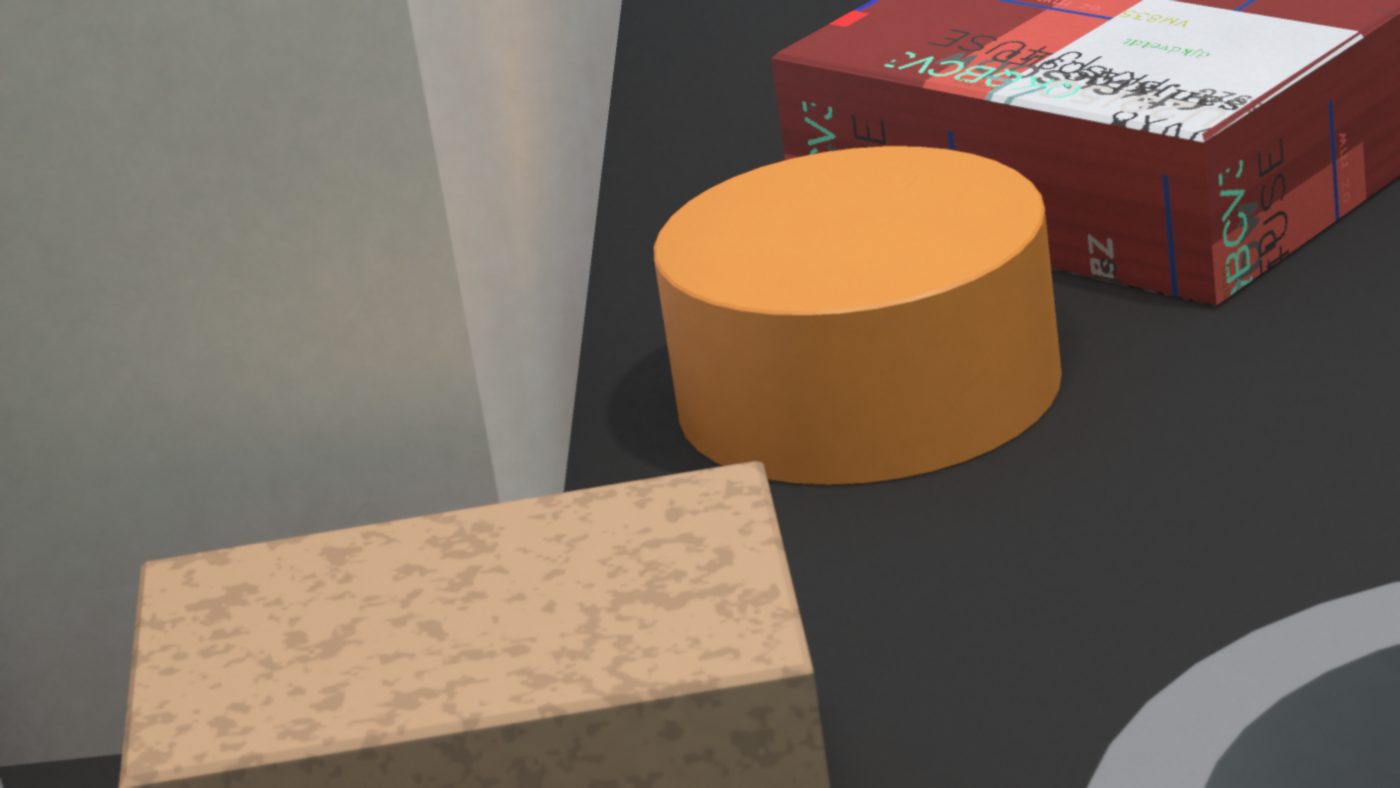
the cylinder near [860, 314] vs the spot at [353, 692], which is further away The cylinder near [860, 314]
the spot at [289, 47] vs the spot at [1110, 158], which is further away The spot at [1110, 158]
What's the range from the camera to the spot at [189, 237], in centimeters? ~40.4 cm
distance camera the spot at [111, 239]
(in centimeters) ~40.4 cm
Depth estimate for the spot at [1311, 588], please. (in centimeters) ~43.2 cm
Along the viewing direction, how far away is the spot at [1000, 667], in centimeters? ~42.5 cm
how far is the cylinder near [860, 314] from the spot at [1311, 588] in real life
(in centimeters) ~6.9 cm
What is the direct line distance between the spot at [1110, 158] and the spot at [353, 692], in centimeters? ~17.8 cm
